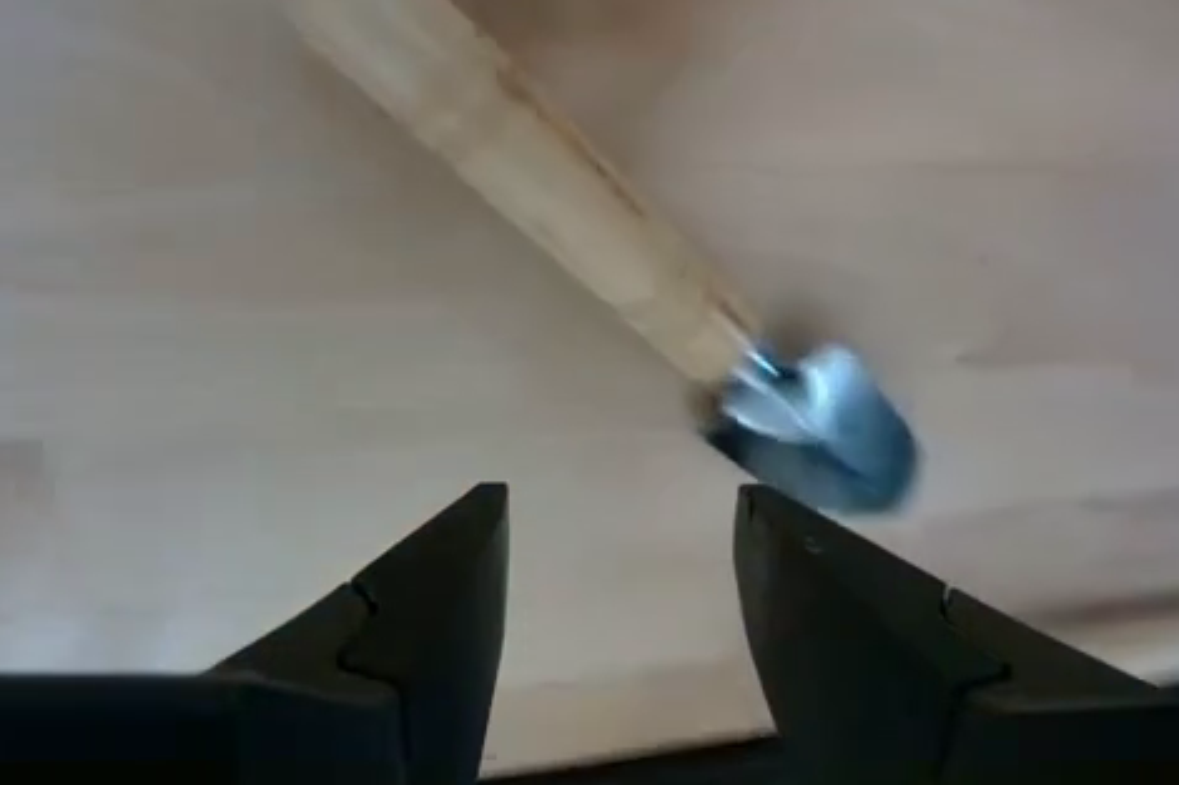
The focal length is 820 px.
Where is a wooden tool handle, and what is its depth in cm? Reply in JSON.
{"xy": [377, 18], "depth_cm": 12.0}
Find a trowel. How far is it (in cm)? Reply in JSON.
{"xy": [801, 420], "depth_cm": 16.7}
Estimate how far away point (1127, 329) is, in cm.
18.5
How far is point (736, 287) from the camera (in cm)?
15.9
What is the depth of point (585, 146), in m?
0.135
